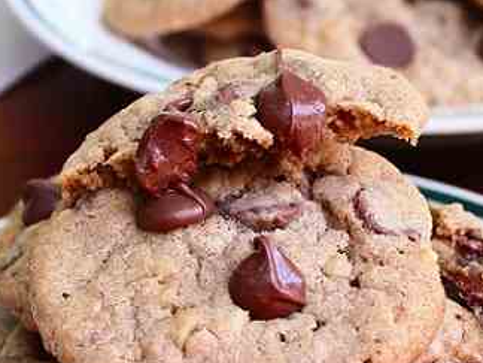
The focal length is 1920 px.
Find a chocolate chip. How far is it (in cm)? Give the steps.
Location: (292, 112)
Opposite edges: (276, 78), (312, 150)
Apparent size = sqrt((312 - 276)^2 + (150 - 78)^2) = 80 px
Physical size: about 1.3 cm
Distance = focal length * physical size / apparent size = 1920 * 1.3 / 80 = 31.2 cm
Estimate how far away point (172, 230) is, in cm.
32.7
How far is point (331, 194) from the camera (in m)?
0.331
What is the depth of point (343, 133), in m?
0.326
